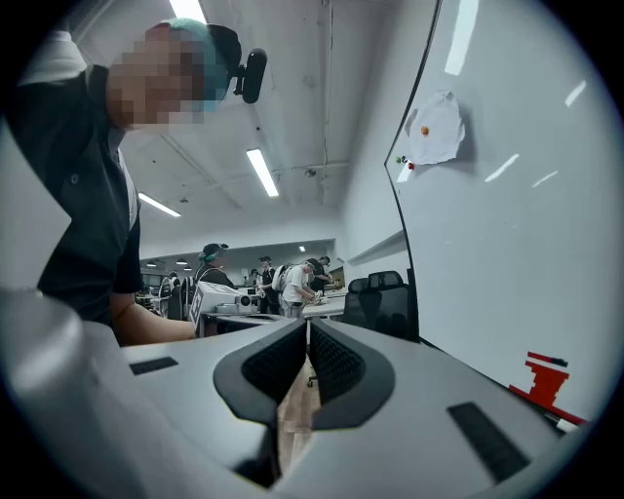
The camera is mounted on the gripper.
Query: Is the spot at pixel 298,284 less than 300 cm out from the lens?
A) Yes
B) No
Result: A
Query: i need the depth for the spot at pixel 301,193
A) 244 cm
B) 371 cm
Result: B
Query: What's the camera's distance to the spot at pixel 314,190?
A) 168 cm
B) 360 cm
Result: B
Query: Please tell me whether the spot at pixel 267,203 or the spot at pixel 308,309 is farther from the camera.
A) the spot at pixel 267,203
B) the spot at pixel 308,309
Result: A
